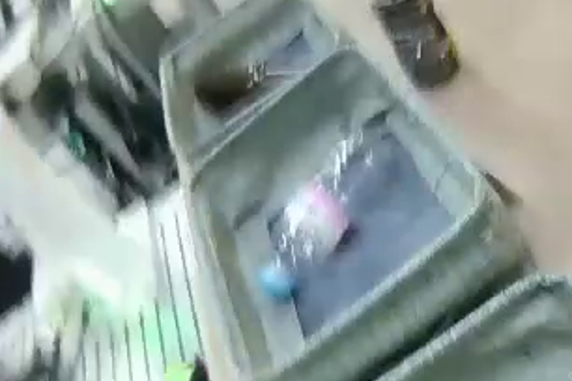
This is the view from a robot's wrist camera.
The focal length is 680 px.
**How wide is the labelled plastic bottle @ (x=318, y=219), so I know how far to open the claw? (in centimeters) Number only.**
5.9

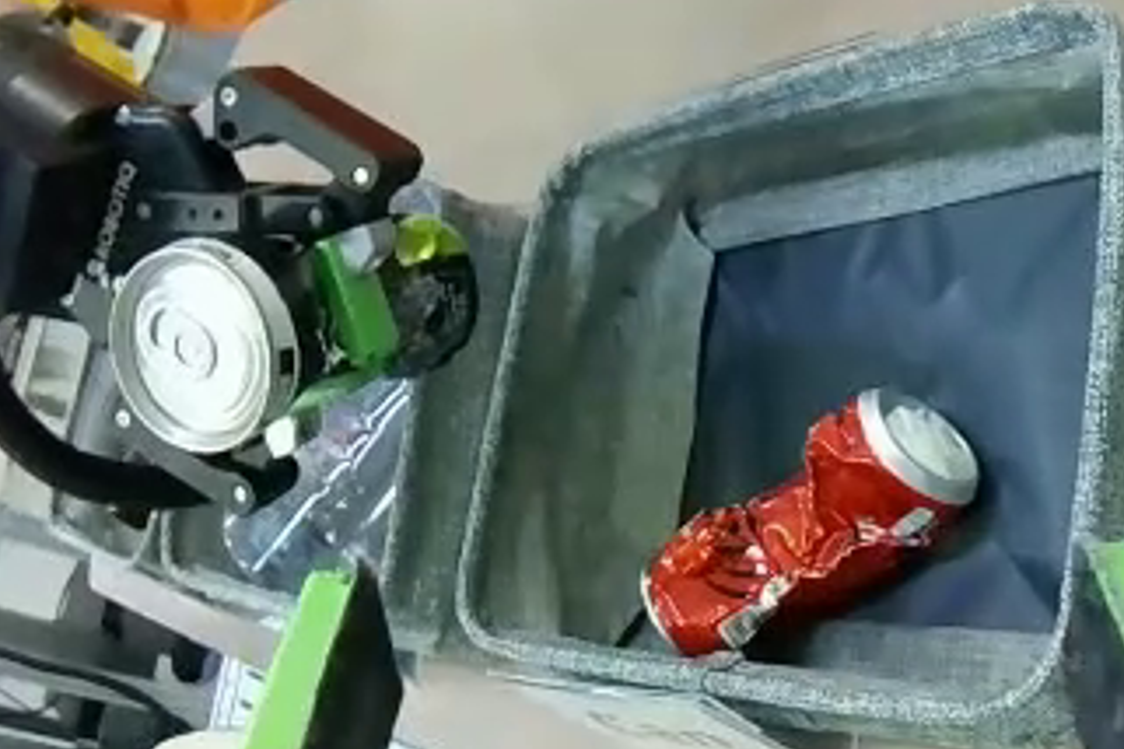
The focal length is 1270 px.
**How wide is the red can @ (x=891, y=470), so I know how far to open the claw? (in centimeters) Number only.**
4.6

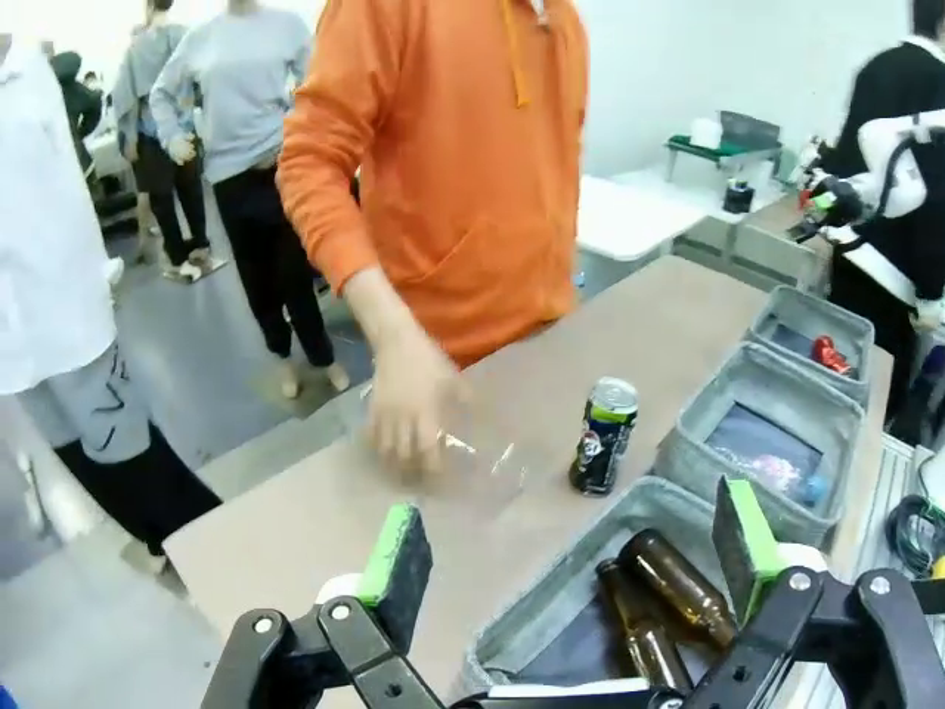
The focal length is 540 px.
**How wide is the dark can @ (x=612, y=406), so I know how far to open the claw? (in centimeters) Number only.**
5.1

